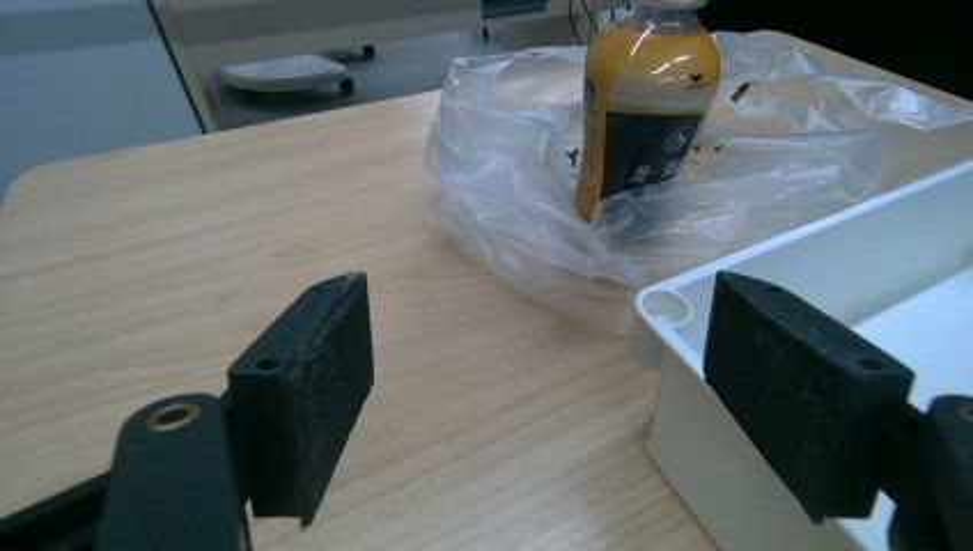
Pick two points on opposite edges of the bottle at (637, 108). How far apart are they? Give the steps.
Physical size ≈ 5.0 cm
Edge pixels: (586, 105), (705, 114)
Size in the image = sqrt((705 - 586)^2 + (114 - 105)^2) = 119 px
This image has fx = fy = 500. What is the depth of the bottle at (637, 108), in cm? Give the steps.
Depth = focal length * physical size / size in the image = 500 * 5.0 / 119 = 21.0 cm
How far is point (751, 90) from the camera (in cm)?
34.9
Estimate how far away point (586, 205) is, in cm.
25.8
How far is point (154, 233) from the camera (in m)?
0.321
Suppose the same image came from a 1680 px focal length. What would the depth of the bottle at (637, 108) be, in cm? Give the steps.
Depth = focal length * physical size / size in the image = 1680 * 5.0 / 119 = 70.6 cm
